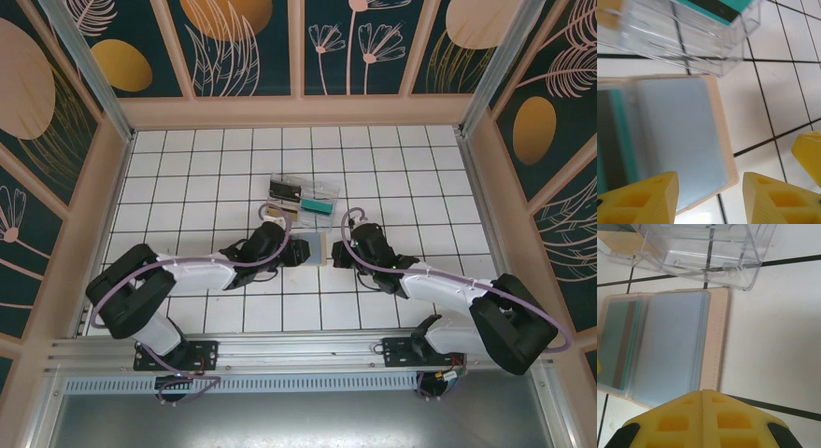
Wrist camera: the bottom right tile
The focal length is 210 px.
Lining my fingers up with the teal card at x=619, y=344 takes a sideways move of 8 cm left.
The picture puts the teal card at x=619, y=344 at a depth of 21 cm.
